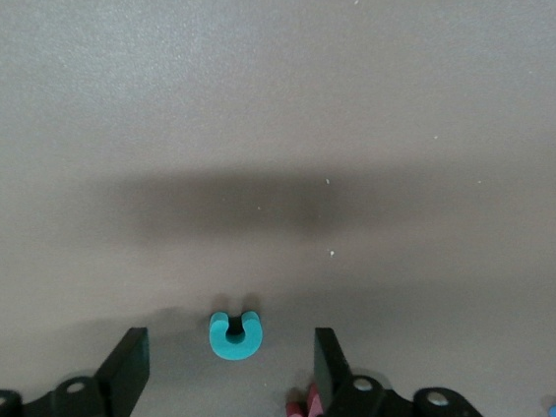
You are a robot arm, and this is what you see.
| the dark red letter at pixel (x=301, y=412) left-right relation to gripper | right |
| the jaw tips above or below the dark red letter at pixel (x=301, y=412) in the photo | above |
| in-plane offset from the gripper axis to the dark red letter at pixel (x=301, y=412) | right by 1.4 inches / down by 2.0 inches |
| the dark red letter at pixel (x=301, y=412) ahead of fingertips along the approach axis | 1.0 inches |
